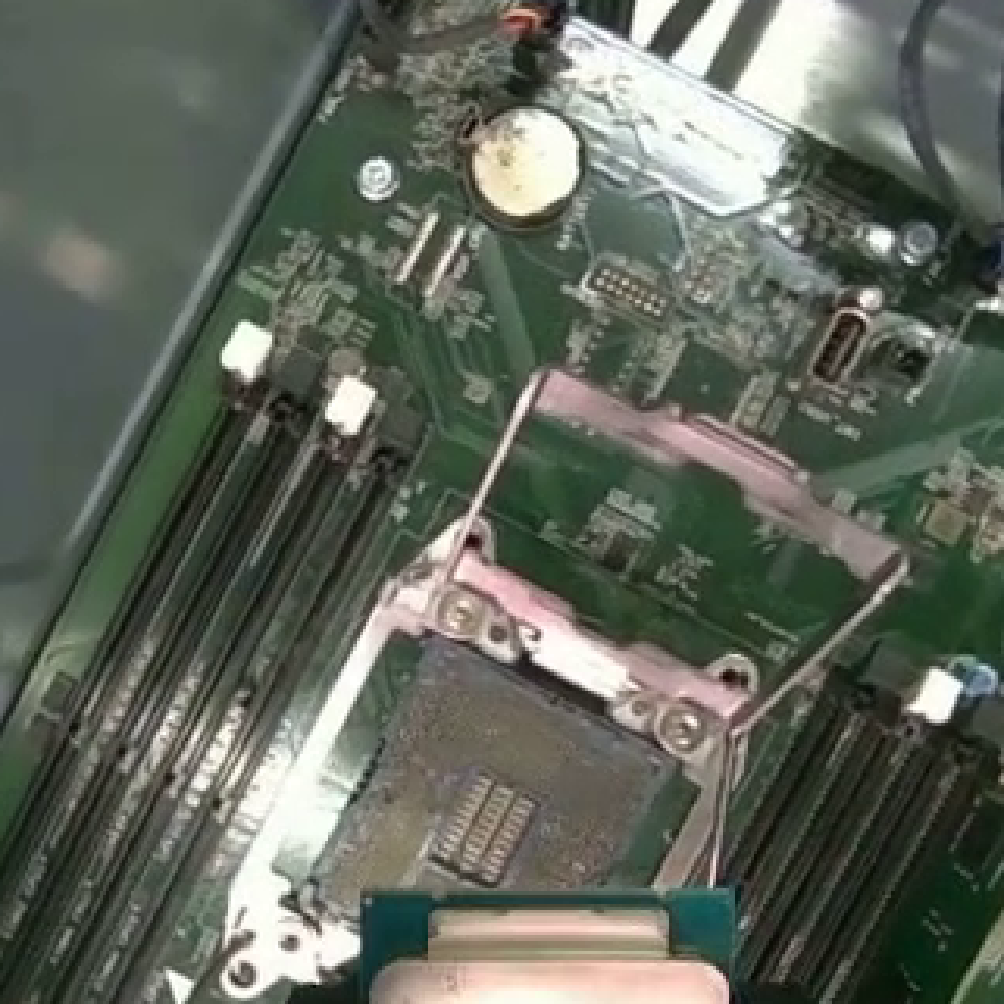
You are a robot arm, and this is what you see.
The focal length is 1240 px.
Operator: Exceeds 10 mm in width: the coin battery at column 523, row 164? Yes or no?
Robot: yes
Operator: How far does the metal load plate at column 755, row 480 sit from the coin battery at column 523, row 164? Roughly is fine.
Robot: 72 mm
